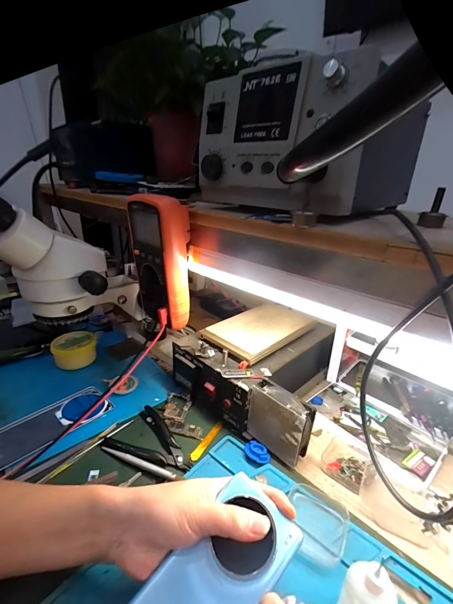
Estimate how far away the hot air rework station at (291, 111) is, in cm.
37.1
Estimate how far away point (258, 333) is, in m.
0.511
